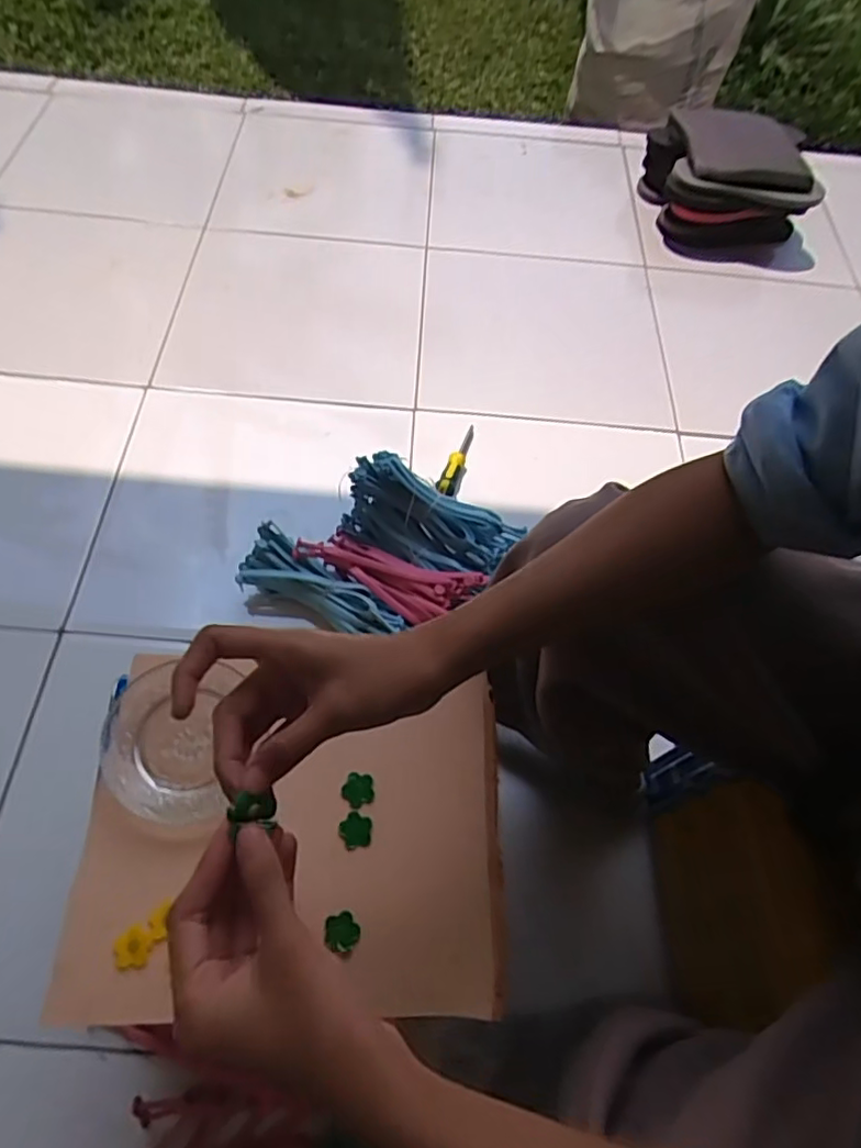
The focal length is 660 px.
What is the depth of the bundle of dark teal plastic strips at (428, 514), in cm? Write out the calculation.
Opposite edges: (348, 475), (500, 563)
Physical span ≈ 21.0 cm
Apparent span = √((500 − 348)² + (563 − 475)²) = 176 px
Distance from the camera = focal length × physical span / apparent span = 660 × 21.0 / 176 = 78.8 cm
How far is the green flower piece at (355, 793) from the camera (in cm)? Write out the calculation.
Opposite edges: (354, 771), (354, 809)
Physical span ≈ 2.7 cm
Apparent span = 809 − 771 = 38 px
Distance from the camera = focal length × physical span / apparent span = 660 × 2.7 / 38 = 46.9 cm
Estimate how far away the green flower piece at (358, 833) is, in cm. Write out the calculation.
Opposite edges: (353, 810), (353, 850)
Physical span ≈ 2.9 cm
Apparent span = 850 − 810 = 40 px
Distance from the camera = focal length × physical span / apparent span = 660 × 2.9 / 40 = 47.9 cm
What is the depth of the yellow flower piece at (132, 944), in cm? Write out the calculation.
Opposite edges: (135, 924), (135, 970)
Physical span ≈ 2.9 cm
Apparent span = 970 − 924 = 46 px
Distance from the camera = focal length × physical span / apparent span = 660 × 2.9 / 46 = 41.6 cm
